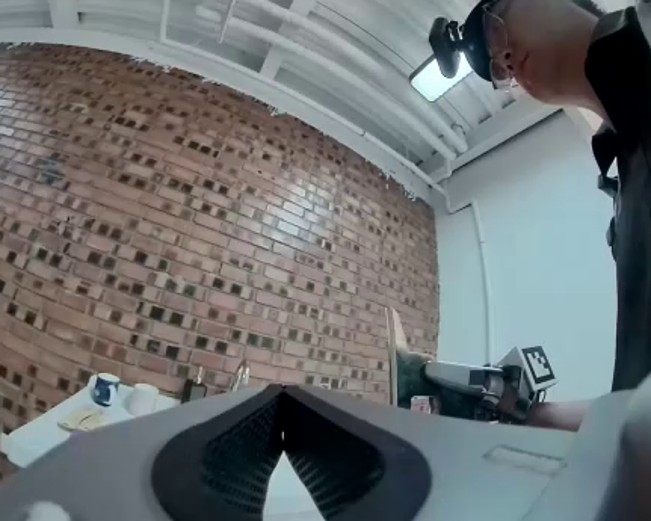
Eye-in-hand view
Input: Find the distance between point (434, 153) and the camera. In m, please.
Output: The depth is 1.995 meters.
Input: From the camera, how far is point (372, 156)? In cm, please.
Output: Approximately 168.7 centimeters.
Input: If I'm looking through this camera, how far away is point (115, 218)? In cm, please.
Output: It's about 65.8 centimeters away.
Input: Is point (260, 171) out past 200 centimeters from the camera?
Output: Nope
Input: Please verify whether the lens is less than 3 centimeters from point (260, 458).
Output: Nope
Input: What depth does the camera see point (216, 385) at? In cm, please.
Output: It's about 73.0 centimeters away.
